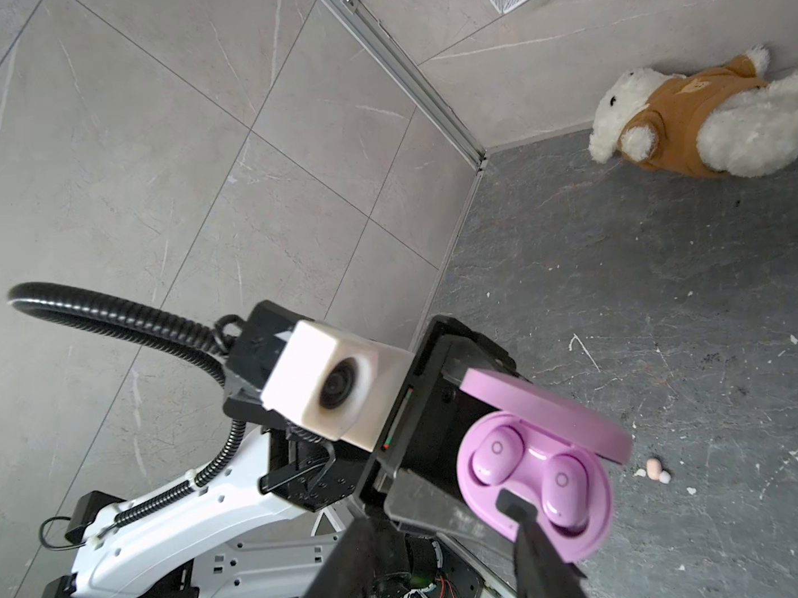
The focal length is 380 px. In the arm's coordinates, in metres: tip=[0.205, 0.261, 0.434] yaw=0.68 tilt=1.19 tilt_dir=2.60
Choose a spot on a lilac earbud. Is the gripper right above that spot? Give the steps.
Lilac earbud: at (500, 451)
Going straight down, the gripper lands at: (731, 573)
Error right in the image ≈ -0.008 m
Error up in the image ≈ 0.030 m
Image right, in the arm's axes = (cos(yaw), sin(yaw)) = (cos(0.68), sin(0.68)) = (0.778, 0.629)
Image up, in the arm's axes = (-sin(yaw), cos(yaw)) = (-0.629, 0.778)
Move = error right × image right + error up × image up = -0.008 × (0.778, 0.629) + 0.030 × (-0.629, 0.778) = (-0.025, 0.018) m
Goal = tip + move = (0.205, 0.261) + (-0.025, 0.018) = (0.180, 0.279) m
Distance to move = √((-0.025)² + 0.018²) = 0.031 m
Lined up (within 0.02 m)? 0.031 ≥ 0.02, so no
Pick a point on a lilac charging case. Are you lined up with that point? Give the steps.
Lilac charging case: at (556, 425)
Going straight down, the gripper lands at: (731, 573)
Error right in the image ≈ 0.022 m (measured parallel to the ground, though from here the point appears left of the landing spot)
Error up in the image ≈ 0.029 m
Image right, in the arm's axes = (cos(yaw), sin(yaw)) = (cos(0.68), sin(0.68)) = (0.778, 0.629)
Image up, in the arm's axes = (-sin(yaw), cos(yaw)) = (-0.629, 0.778)
Move = error right × image right + error up × image up = 0.022 × (0.778, 0.629) + 0.029 × (-0.629, 0.778) = (-0.001, 0.036) m
Goal = tip + move = (0.205, 0.261) + (-0.001, 0.036) = (0.204, 0.297) m
Distance to move = √((-0.001)² + 0.036²) = 0.036 m
Lined up (within 0.02 m)? 0.036 ≥ 0.02, so no
